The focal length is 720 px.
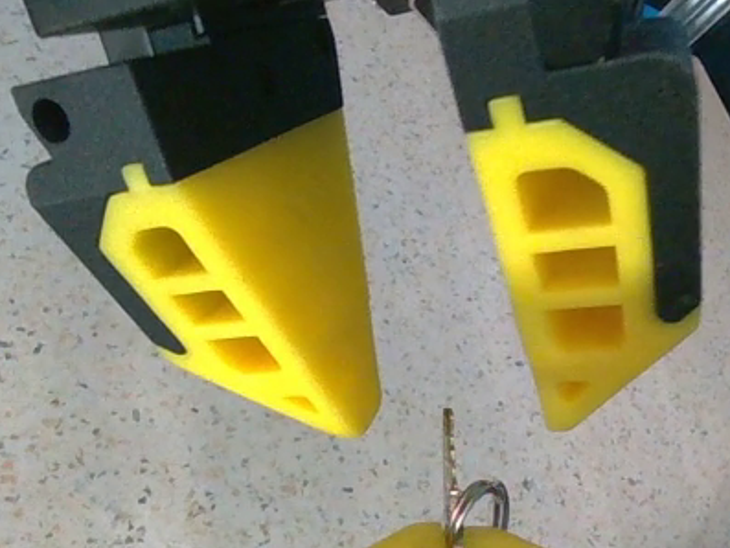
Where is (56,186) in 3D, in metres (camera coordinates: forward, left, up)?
(0.106, 0.043, 0.012)

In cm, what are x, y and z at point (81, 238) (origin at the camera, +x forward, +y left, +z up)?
(11.1, 4.1, 0.5)

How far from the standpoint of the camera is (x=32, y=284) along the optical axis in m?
0.262

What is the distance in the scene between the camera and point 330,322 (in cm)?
13.1

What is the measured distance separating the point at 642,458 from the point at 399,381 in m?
0.152

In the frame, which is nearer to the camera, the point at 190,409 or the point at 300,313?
the point at 300,313

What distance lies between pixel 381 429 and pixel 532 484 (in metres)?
0.080

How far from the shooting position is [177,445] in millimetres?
255

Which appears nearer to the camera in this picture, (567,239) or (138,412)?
(567,239)

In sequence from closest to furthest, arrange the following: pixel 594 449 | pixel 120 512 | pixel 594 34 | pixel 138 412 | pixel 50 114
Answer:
pixel 594 34, pixel 50 114, pixel 120 512, pixel 138 412, pixel 594 449

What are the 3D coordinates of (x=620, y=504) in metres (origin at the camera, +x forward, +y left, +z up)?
(0.344, -0.127, -0.116)

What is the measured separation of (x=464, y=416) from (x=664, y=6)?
66.9 cm

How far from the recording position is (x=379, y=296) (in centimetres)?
33.9

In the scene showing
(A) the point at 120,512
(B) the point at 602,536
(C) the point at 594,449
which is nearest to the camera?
(A) the point at 120,512

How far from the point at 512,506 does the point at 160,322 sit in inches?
9.21

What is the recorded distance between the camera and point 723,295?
511mm

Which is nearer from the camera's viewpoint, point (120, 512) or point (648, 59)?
point (648, 59)

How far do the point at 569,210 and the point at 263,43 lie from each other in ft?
0.205

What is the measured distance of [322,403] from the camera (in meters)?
0.127

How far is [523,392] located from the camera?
35.2cm

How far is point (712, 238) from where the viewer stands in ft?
1.811

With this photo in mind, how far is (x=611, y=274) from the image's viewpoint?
9.2 centimetres

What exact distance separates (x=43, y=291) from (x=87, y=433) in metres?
0.054
